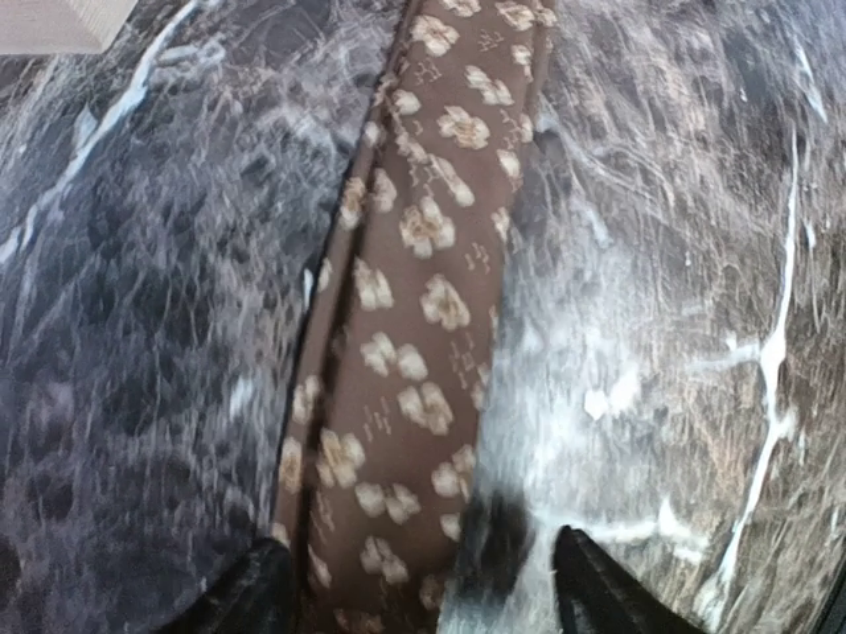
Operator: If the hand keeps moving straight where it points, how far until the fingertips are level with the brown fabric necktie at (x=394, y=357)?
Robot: 2.1 centimetres.
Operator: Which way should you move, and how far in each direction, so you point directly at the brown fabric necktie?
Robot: 0.6 centimetres to the left, 4.1 centimetres up.
